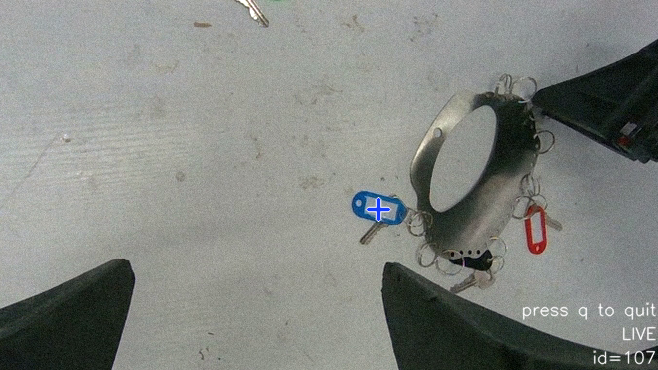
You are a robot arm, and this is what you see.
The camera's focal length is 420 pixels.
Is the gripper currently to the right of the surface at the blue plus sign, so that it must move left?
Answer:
no
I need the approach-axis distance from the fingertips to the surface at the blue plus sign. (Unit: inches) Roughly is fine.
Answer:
6 in
